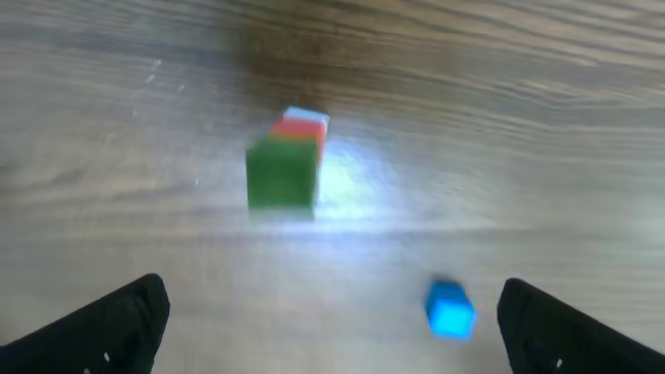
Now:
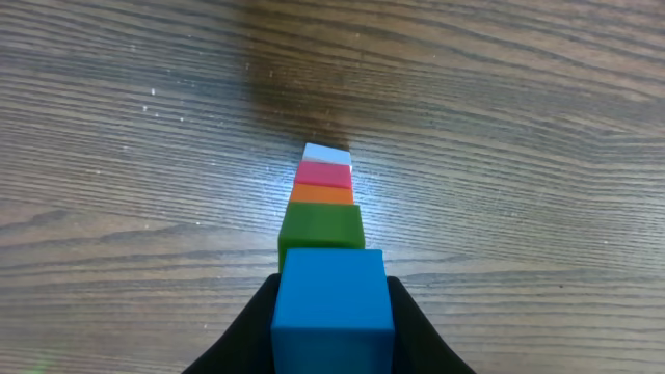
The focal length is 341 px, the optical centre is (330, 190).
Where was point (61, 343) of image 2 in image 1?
[79, 294]
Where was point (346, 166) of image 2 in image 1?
[320, 123]
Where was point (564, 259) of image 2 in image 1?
[530, 216]
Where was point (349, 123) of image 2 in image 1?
[327, 89]
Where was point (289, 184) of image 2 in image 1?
hidden
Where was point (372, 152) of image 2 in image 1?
[349, 115]
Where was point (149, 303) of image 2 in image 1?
[155, 258]
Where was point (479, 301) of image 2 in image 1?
[453, 257]
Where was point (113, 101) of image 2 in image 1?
[123, 72]
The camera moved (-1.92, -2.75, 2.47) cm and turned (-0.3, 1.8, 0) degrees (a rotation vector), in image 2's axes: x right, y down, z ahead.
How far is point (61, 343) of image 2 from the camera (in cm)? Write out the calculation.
In image 1: (79, 294)
Lens distortion: small
With the camera's turn undone = (79, 294) rotated by (0.3, -1.8, 0) degrees = (63, 295)
Shift in y = 295 - 343 = -48 px
Pixels from centre = 295 - 190 = 105 px
Depth = (focal length * move down - pixels from centre * move ahead) / shift = (341 * (-2.75) - 105 * 2.47) / (-48) = (-937.75 - 259.35) / (-48) = -1197.1 / (-48) = 24.9 cm
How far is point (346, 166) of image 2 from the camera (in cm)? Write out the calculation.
In image 1: (320, 123)
Lens distortion: small
With the camera's turn undone = (320, 123) rotated by (0.3, -1.8, 0) degrees = (309, 121)
Shift in y = 121 - 166 = -45 px
Pixels from centre = 121 - 190 = -69 px
Depth = (focal length * move down - pixels from centre * move ahead) / shift = (341 * (-2.75) - (-69) * 2.47) / (-45) = (-937.75 - (-170.43)) / (-45) = -767.32 / (-45) = 17.1 cm
